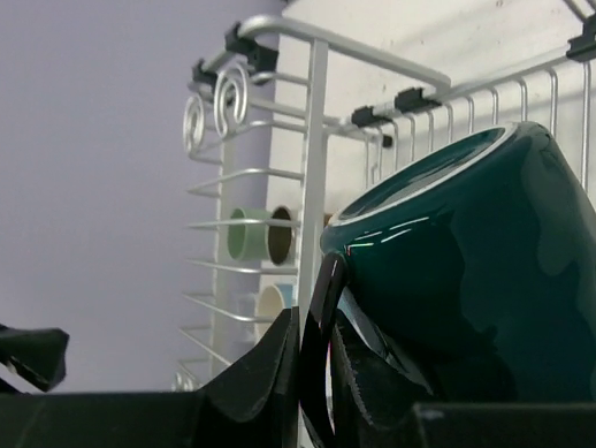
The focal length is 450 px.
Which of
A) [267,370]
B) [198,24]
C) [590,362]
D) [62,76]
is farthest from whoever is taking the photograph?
[198,24]

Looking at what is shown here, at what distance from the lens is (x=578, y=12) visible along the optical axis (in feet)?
0.90

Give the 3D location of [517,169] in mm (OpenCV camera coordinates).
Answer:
(57, -14, 116)

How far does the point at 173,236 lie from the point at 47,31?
349 mm

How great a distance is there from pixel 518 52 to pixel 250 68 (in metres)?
0.25

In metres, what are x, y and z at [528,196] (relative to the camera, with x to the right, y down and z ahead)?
(0.060, -0.007, 0.115)

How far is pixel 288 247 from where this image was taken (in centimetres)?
59.7

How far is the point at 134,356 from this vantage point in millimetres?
756

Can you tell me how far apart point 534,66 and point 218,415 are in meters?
0.33

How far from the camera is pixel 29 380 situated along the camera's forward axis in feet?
1.22

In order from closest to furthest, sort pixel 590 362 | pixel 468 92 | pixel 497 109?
pixel 590 362 → pixel 468 92 → pixel 497 109

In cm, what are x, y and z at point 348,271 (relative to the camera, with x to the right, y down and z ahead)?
(1.4, 1.4, 12.8)

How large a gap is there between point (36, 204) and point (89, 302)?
0.17 meters

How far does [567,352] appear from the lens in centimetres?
11.7

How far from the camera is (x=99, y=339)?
731 mm

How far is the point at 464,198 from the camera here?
115 mm

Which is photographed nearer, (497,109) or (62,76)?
(497,109)

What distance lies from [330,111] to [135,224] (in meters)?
0.36

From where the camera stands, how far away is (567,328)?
0.12 meters

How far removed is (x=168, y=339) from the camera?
0.78m

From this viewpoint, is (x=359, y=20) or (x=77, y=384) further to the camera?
(x=77, y=384)

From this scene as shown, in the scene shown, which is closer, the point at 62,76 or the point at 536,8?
the point at 536,8

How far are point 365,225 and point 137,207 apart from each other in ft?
2.25
